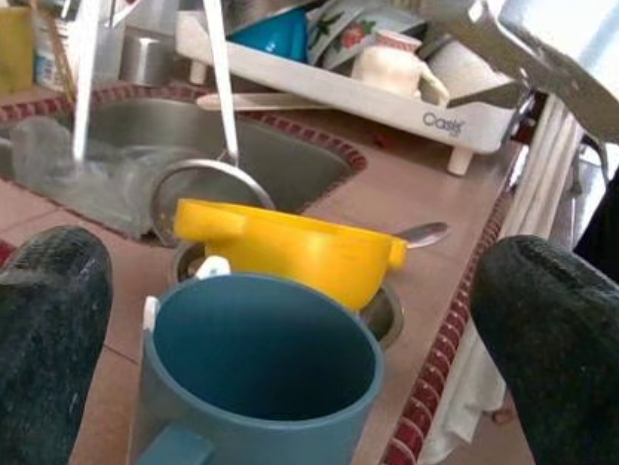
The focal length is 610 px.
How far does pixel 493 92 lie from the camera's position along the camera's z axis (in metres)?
0.75

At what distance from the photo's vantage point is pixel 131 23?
78.7cm

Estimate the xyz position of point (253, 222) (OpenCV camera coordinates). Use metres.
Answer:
(-0.030, -0.006, 0.309)

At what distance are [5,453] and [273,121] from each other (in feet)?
2.52

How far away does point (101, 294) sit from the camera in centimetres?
9.3

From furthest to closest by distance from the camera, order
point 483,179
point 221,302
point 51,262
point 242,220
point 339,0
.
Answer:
point 339,0 → point 483,179 → point 242,220 → point 221,302 → point 51,262

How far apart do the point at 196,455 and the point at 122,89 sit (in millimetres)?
679

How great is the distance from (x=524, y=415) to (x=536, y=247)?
2.6 cm

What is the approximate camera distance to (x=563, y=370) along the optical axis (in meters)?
0.08

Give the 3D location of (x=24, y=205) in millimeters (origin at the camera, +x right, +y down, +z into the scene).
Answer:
(-213, -20, 427)

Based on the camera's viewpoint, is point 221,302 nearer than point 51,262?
No

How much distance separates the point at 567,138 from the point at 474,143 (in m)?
0.11

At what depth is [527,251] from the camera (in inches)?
3.82

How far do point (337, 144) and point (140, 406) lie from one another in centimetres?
61.8

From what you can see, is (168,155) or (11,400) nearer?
(11,400)

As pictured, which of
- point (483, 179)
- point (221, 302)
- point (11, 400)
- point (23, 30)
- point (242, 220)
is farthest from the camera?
point (483, 179)

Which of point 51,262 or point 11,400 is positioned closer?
point 11,400

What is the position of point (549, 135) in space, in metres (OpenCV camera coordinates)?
(0.278, -0.113, 0.723)

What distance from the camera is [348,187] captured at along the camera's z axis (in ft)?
2.05

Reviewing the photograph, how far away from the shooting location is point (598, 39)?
0.594 ft

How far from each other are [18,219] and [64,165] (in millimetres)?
235

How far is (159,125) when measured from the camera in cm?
79.9

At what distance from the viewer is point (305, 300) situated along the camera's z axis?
0.800ft
